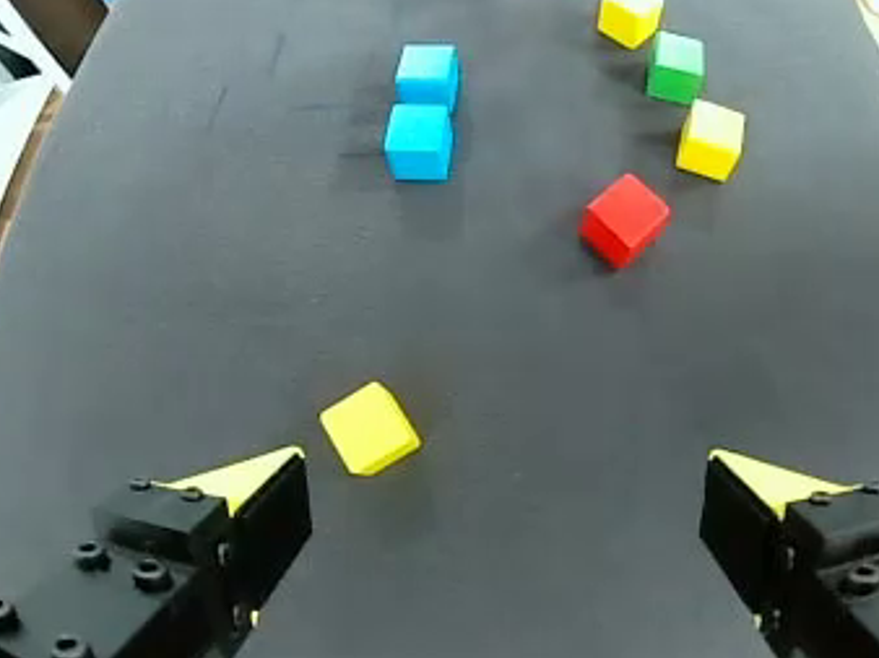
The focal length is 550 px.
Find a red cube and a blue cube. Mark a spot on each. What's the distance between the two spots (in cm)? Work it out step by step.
Red cube: at (625, 214), depth: about 25.9 cm
Blue cube: at (417, 128), depth: about 28.1 cm
Offset in the image plane: about 11.4 cm
Depth offset = 28.1 - 25.9 = 2.2 cm
Total distance = sqrt(offset in the image plane^2 + depth offset^2) = sqrt(11.4^2 + 2.2^2) = 11.6 cm
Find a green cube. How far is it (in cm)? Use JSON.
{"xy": [677, 58], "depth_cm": 29.8}
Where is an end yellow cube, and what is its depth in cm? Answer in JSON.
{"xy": [630, 11], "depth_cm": 31.4}
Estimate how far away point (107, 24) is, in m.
0.375
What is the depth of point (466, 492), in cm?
23.6
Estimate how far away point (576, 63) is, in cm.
33.3
